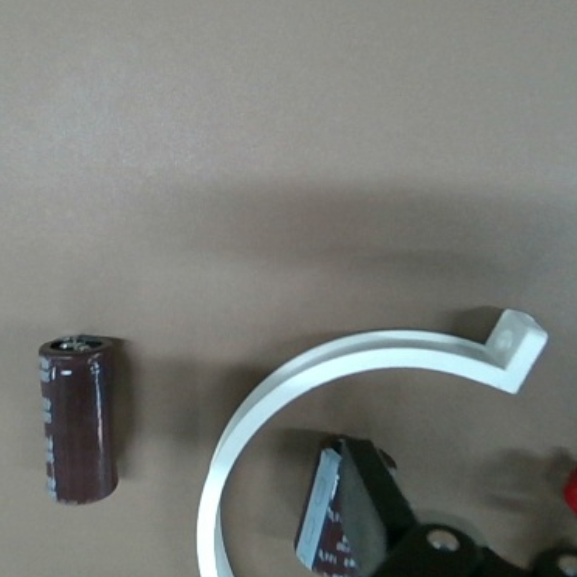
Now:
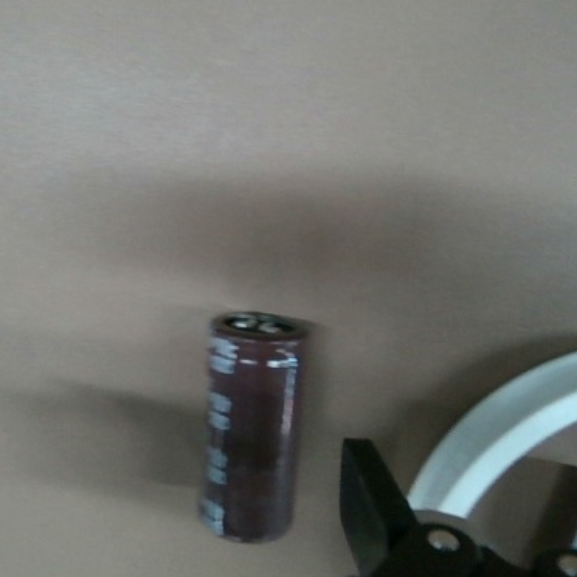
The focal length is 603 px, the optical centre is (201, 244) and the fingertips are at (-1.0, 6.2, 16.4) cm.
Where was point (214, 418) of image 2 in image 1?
[44, 414]
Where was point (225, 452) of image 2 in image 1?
[52, 438]
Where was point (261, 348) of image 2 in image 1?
[74, 362]
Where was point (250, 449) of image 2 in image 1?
[69, 435]
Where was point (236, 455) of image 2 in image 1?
[58, 441]
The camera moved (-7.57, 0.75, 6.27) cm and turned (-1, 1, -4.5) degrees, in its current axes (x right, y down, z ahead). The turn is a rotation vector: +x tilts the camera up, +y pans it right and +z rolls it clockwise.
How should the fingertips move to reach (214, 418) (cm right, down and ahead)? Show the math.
Match in image 1: (44, 414)
Lens distortion: small
With the camera's turn undone = (44, 414) rotated by (1, -1, 4.5) degrees = (21, 390)
Disparity in x = 21 - 214 = -193 px
Pixels from centre = 21 - 201 = -180 px
Depth = (focal length · move right - pixels from centre · move ahead) / disparity = (603 · (-7.57) - (-180) · 6.27) / (-193) = (-4564.71 - (-1128.6)) / (-193) = -3436.11 / (-193) = 17.8 cm
Right of the camera = (x - centre x) · depth / focal length = (214 - 201) · 17.8 / 603 = 0.4 cm
Down from the camera = (y - centre y) · depth / focal length = (418 - 244) · 17.8 / 603 = 5.1 cm
From the fingertips = (right, down, depth) - fingertips = (0.4, 5.1, 17.8) - (-1.0, 6.2, 16.4) = (1.4, -1.1, 1.4) cm
Between the fingers? maybe
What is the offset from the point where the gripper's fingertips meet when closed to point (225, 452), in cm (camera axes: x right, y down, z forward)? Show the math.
Match in image 1: (52, 438)
Lens distortion: small
With the camera's turn undone = (52, 438) rotated by (1, -1, 4.5) degrees = (27, 415)
Disparity in x = 27 - 225 = -198 px
Pixels from centre = 27 - 201 = -174 px
Depth = (focal length · move right - pixels from centre · move ahead) / disparity = (603 · (-7.57) - (-174) · 6.27) / (-198) = (-4564.71 - (-1090.98)) / (-198) = -3473.73 / (-198) = 17.5 cm
Right of the camera = (x - centre x) · depth / focal length = (225 - 201) · 17.5 / 603 = 0.7 cm
Down from the camera = (y - centre y) · depth / focal length = (452 - 244) · 17.5 / 603 = 6.0 cm
From the fingertips = (right, down, depth) - fingertips = (0.7, 6.0, 17.5) - (-1.0, 6.2, 16.4) = (1.7, -0.2, 1.1) cm
Between the fingers? maybe
